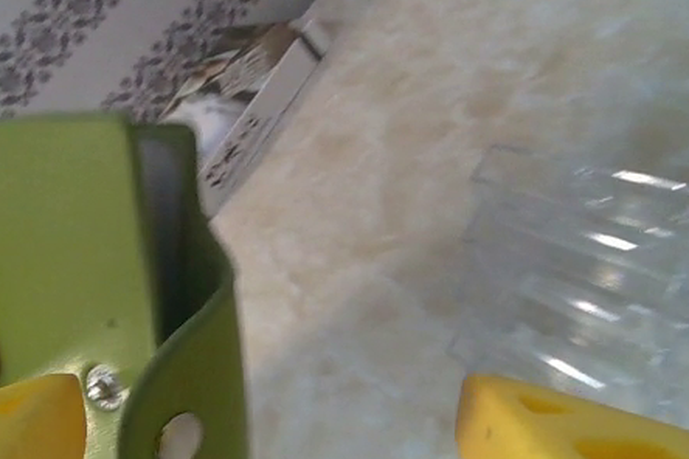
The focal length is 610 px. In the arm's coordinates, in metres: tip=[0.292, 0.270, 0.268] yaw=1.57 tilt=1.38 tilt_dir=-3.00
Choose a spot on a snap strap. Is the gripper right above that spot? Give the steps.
Snap strap: pixel (179, 425)
Where the gripper would land: below the picture
Offset right in the picture ≈ -0.027 m
Offset up in the picture ≈ 0.009 m
Picture right, in the arm's axes = (cos(yaw), sin(yaw)) = (cos(1.57), sin(1.57)) = (0.001, 1.000)
Picture up, in the arm's axes = (-sin(yaw), cos(yaw)) = (-1.000, 0.001)
Move = offset right × picture right + offset up × picture up = -0.027 × (0.001, 1.000) + 0.009 × (-1.000, 0.001) = (-0.009, -0.027) m
Target = tip + move = (0.292, 0.270) + (-0.009, -0.027) = (0.283, 0.243) m
Length of the move = √((-0.009)² + (-0.027)²) = 0.028 m
Lined up (within 0.02 m)? 0.028 ≥ 0.02, so no
